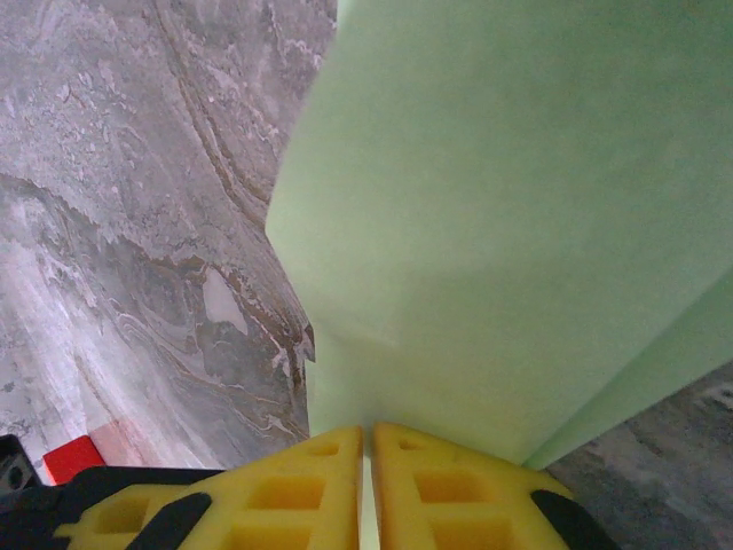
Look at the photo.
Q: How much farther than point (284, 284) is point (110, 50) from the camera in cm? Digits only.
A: 2.4
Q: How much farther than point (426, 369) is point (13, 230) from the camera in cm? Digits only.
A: 21.9
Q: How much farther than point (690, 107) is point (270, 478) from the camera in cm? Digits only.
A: 2.5
